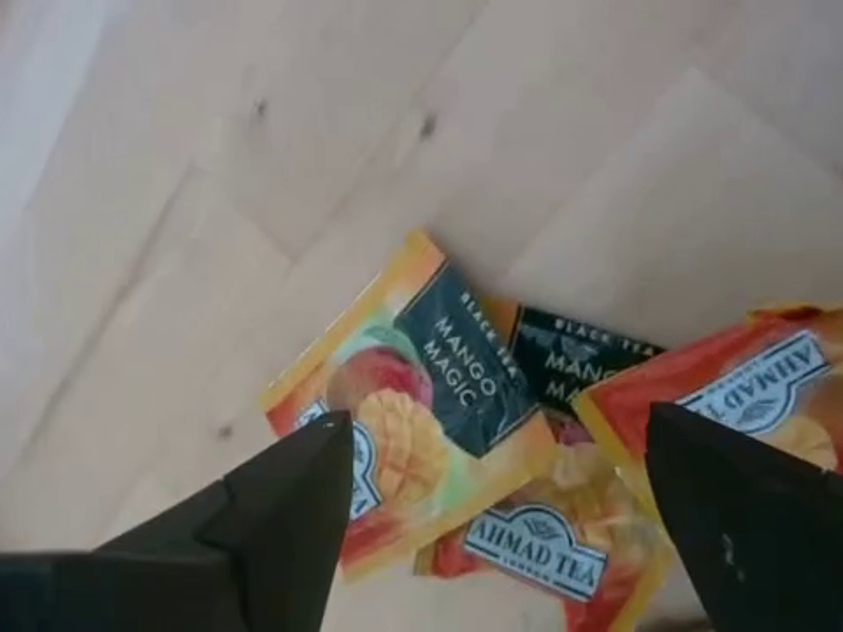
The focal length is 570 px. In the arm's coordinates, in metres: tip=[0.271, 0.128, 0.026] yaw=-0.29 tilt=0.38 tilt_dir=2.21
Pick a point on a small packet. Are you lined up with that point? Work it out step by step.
Small packet: pixel (408, 366)
Spot straight below the gripper: (519, 388)
Offset right in the image ~ -0.029 m
Offset up in the image ~ 0.003 m
Image right, in the arm's axes = (cos(yaw), sin(yaw)) = (cos(-0.29), sin(-0.29)) = (0.958, -0.286)
Image up, in the arm's axes = (-sin(yaw), cos(yaw)) = (0.286, 0.958)
Move = offset right * image right + offset up * image up = -0.029 * (0.958, -0.286) + 0.003 * (0.286, 0.958) = (-0.027, 0.011) m
New position = tip + move = (0.271, 0.128) + (-0.027, 0.011) = (0.244, 0.139) m
Length of the move = sqrt((-0.027)**2 + 0.011**2) = 0.029 m
Lined up (within 0.02 m)? 0.029 >= 0.02, so no
